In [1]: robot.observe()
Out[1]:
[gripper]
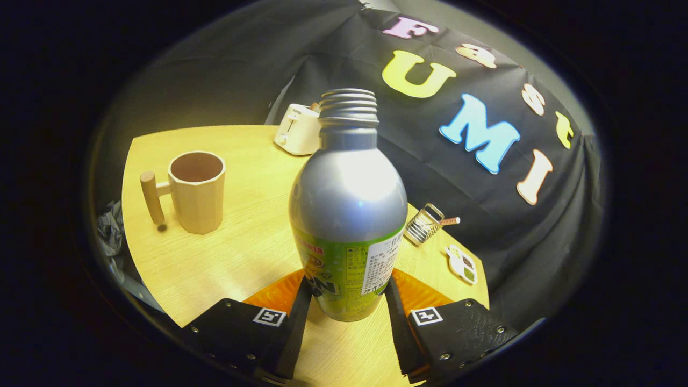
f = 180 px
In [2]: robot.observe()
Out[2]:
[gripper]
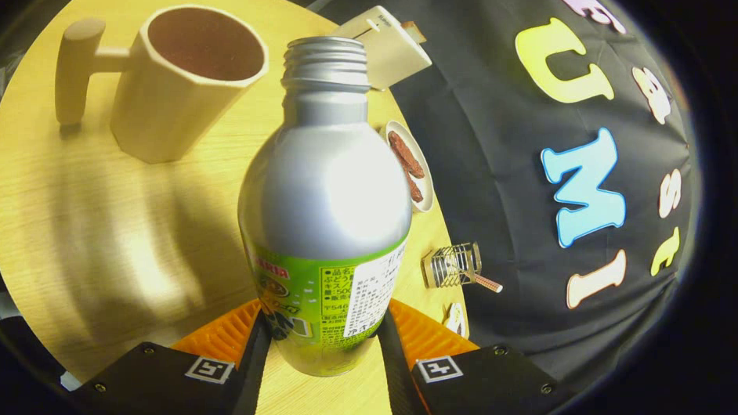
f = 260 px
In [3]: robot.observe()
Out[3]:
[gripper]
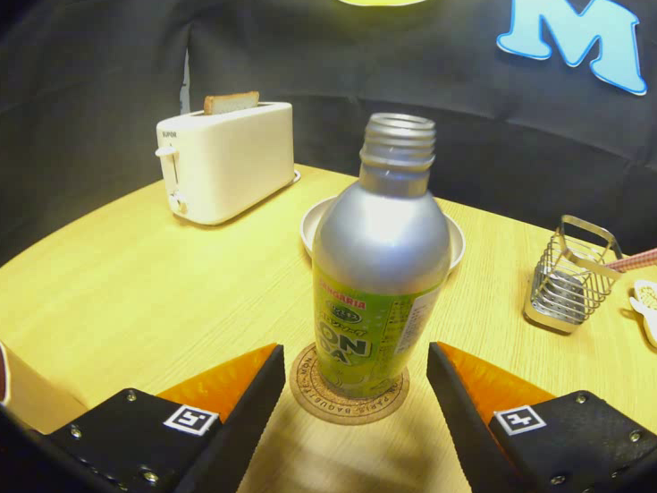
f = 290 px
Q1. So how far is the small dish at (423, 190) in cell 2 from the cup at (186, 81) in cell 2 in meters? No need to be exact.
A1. roughly 0.50 meters

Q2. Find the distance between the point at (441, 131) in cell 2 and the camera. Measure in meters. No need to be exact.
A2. roughly 0.72 meters

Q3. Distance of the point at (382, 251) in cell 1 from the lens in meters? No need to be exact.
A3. roughly 0.08 meters

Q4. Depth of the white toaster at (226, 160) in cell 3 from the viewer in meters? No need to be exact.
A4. roughly 0.38 meters

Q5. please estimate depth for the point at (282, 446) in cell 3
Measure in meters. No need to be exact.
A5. roughly 0.15 meters

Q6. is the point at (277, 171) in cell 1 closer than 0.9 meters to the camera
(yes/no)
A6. yes

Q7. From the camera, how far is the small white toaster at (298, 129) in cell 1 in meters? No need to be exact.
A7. roughly 0.47 meters

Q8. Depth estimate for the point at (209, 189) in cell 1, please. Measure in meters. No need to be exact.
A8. roughly 0.16 meters

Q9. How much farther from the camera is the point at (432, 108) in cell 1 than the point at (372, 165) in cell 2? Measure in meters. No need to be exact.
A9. 0.52 meters

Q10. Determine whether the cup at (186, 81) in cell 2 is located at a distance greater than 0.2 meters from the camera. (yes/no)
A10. no

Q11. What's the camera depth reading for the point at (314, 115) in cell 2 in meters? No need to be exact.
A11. roughly 0.07 meters

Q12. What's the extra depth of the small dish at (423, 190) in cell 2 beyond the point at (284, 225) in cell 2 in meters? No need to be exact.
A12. roughly 0.47 meters

